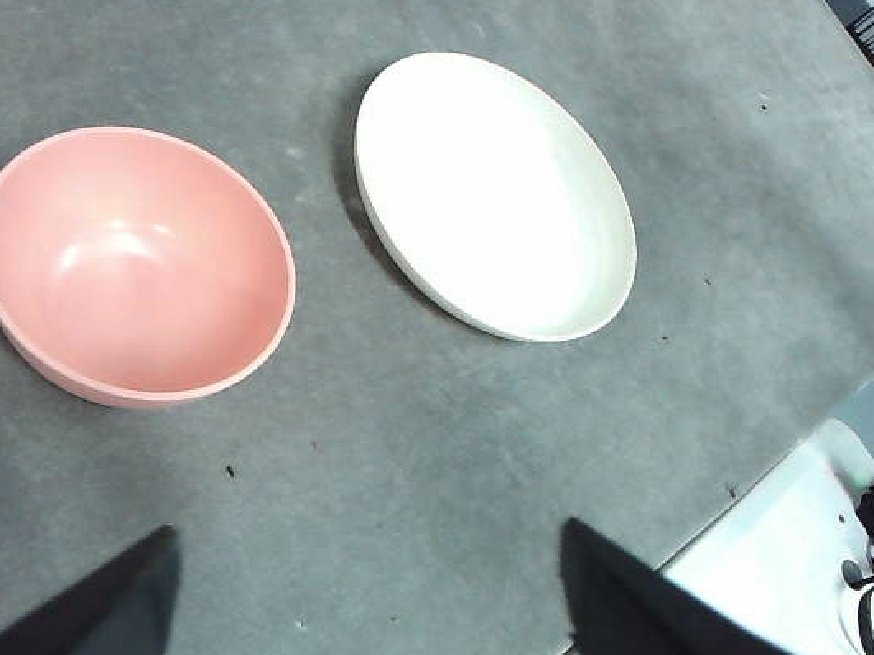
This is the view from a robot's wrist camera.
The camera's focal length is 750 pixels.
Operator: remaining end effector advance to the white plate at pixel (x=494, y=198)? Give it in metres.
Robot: 0.378
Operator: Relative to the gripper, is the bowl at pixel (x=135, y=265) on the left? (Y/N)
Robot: Y
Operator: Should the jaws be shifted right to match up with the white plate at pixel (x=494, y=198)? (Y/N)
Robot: Y
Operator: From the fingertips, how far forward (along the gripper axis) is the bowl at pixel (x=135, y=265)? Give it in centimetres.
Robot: 22.8
